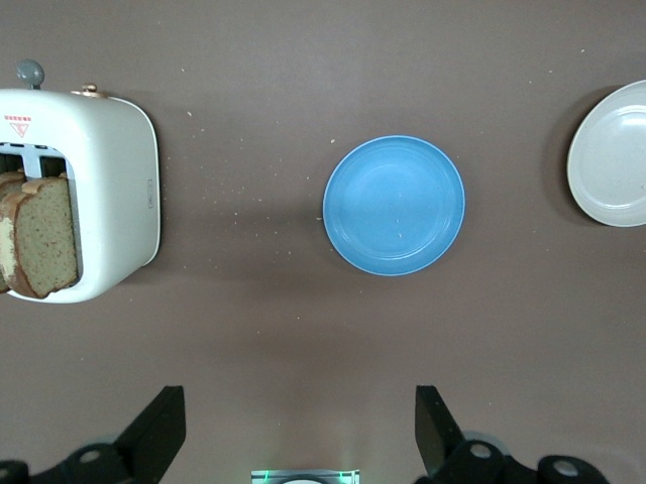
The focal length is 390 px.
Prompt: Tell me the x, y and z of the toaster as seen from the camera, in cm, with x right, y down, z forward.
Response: -23.7, -11.1, 38.2

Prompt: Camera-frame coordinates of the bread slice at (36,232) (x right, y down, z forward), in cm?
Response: -26.5, -1.3, 35.5

